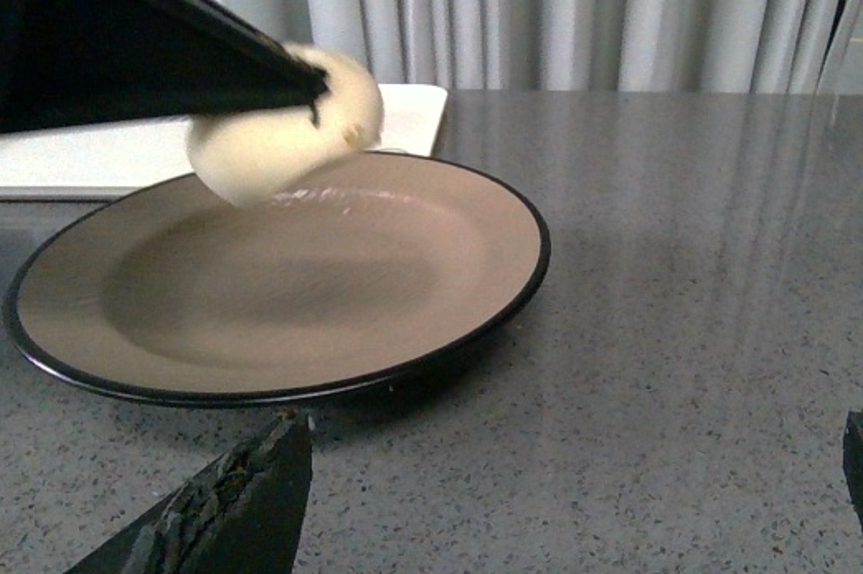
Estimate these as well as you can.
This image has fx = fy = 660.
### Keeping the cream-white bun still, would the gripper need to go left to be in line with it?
Yes.

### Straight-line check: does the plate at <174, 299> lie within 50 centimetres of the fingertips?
Yes.

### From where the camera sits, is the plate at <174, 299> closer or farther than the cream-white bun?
farther

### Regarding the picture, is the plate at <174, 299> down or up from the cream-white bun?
down

